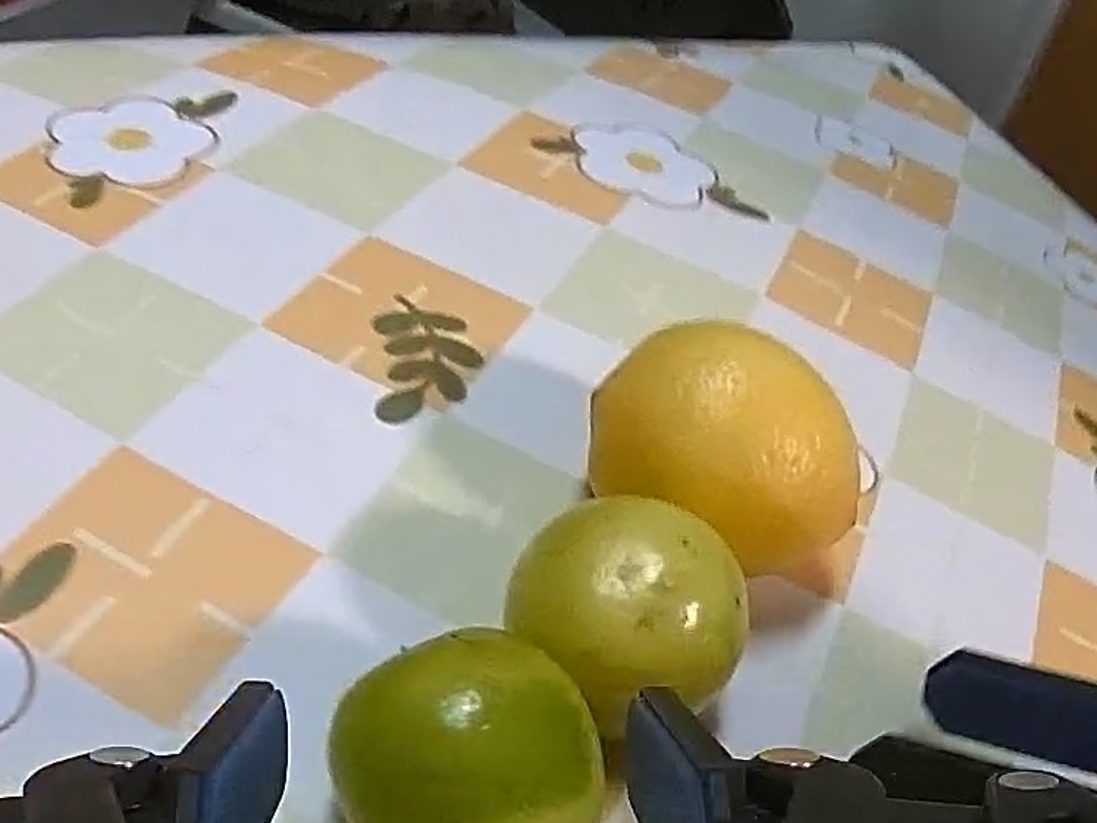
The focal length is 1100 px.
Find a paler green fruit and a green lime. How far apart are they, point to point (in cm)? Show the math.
Paler green fruit: at (627, 610), depth ≈ 19.3 cm
Green lime: at (466, 785), depth ≈ 16.5 cm
Gap in the image plane ≈ 3.7 cm
Depth gap = 19.3 - 16.5 = 2.8 cm
Straight-line distance = √(gap in the image plane² + depth gap²) = √(3.7² + 2.8²) = 4.6 cm
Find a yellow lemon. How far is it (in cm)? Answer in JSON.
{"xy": [723, 448], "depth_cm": 22.1}
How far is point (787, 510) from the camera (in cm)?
22.4
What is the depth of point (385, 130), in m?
0.368
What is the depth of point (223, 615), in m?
0.222
